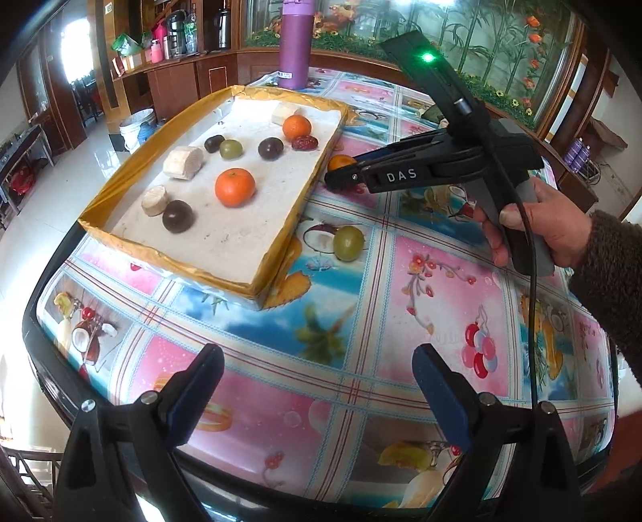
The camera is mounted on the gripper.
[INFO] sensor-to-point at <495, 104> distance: 0.811 m.
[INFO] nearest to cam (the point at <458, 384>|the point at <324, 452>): The point at <458, 384>.
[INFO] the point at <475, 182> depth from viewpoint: 0.139 m.
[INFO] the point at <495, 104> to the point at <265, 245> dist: 1.489 m.
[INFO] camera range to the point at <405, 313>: 0.171 m.
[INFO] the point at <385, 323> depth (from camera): 0.165 m.
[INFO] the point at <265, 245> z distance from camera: 0.186 m.
